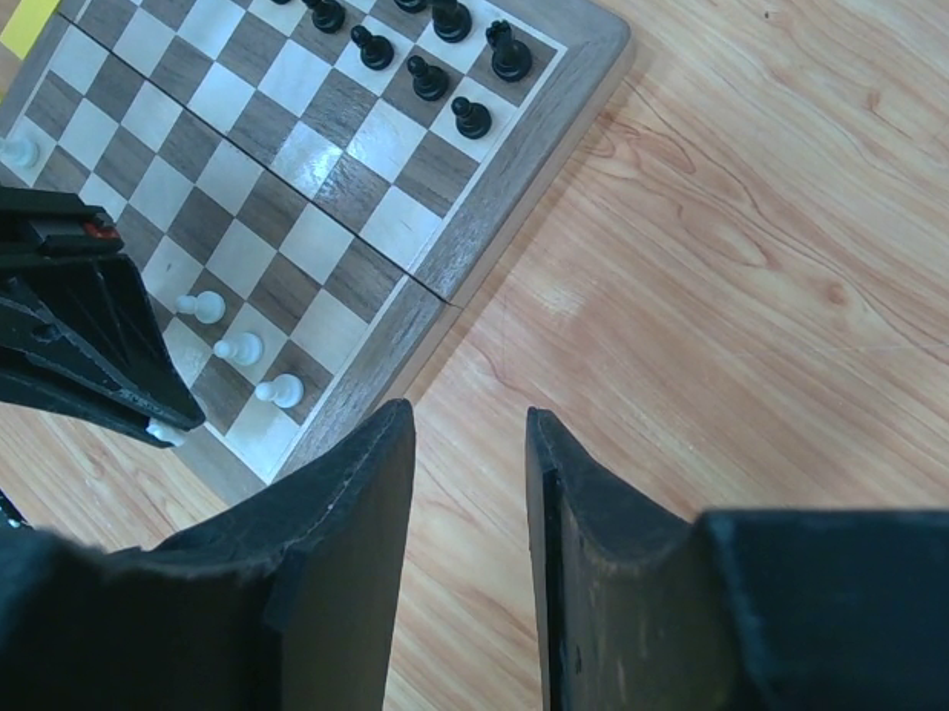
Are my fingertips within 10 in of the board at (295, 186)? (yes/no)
Yes.
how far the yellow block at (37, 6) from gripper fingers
About 39 cm.
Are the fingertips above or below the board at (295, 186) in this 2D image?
Below.
